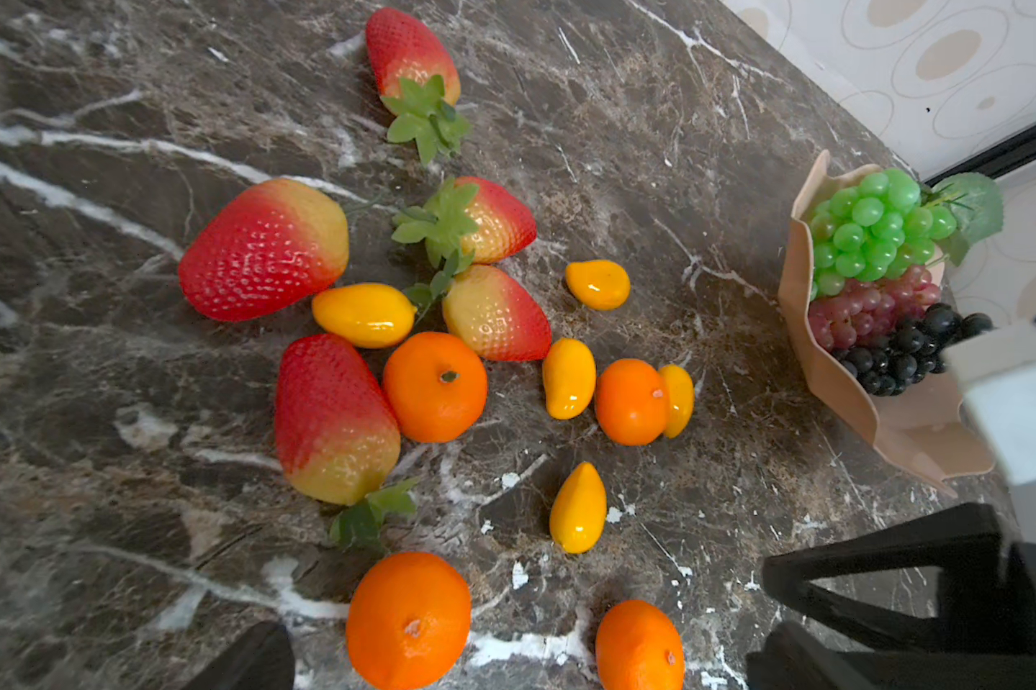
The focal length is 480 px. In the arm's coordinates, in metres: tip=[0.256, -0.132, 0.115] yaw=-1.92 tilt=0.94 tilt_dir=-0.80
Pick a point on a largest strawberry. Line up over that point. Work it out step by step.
Largest strawberry: pixel (268, 252)
Where the gripper would land: (393, 620)
Offset right in the image: about -0.055 m
Offset up in the image: about 0.112 m
Image right, in the arm's axes = (cos(yaw), sin(yaw)) = (cos(-1.92), sin(-1.92)) = (-0.342, -0.940)
Image up, in the arm's axes = (-sin(yaw), cos(yaw)) = (0.940, -0.342)
Move = offset right * image right + offset up * image up = -0.055 * (-0.342, -0.940) + 0.112 * (0.940, -0.342) = (0.124, 0.013) m
Target = tip + move = (0.256, -0.132) + (0.124, 0.013) = (0.380, -0.119) m
Distance to move = sqrt(0.124^2 + 0.013^2) = 0.125 m
Lined up before moving (within 0.02 m)? 0.125 >= 0.02, so no
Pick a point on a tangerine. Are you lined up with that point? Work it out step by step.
Tangerine: pixel (432, 375)
Where the gripper would land: (393, 620)
Offset right in the image: about 0.008 m
Offset up in the image: about 0.081 m
Image right, in the arm's axes = (cos(yaw), sin(yaw)) = (cos(-1.92), sin(-1.92)) = (-0.342, -0.940)
Image up, in the arm's axes = (-sin(yaw), cos(yaw)) = (0.940, -0.342)
Move = offset right * image right + offset up * image up = 0.008 * (-0.342, -0.940) + 0.081 * (0.940, -0.342) = (0.073, -0.035) m
Target = tip + move = (0.256, -0.132) + (0.073, -0.035) = (0.329, -0.167) m
Distance to move = sqrt(0.073^2 + (-0.035)^2) = 0.081 m
Lined up (within 0.02 m)? 0.081 >= 0.02, so no
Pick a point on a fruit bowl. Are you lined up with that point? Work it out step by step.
Fruit bowl: pixel (912, 426)
Where the gripper would land: (393, 620)
Offset right in the image: about 0.419 m
Offset up in the image: about 0.114 m
Image right, in the arm's axes = (cos(yaw), sin(yaw)) = (cos(-1.92), sin(-1.92)) = (-0.342, -0.940)
Image up, in the arm's axes = (-sin(yaw), cos(yaw)) = (0.940, -0.342)
Move = offset right * image right + offset up * image up = 0.419 * (-0.342, -0.940) + 0.114 * (0.940, -0.342) = (-0.036, -0.433) m
Target = tip + move = (0.256, -0.132) + (-0.036, -0.433) = (0.220, -0.565) m
Distance to move = sqrt((-0.036)^2 + (-0.433)^2) = 0.434 m
Lined up (within 0.02 m)? 0.434 >= 0.02, so no
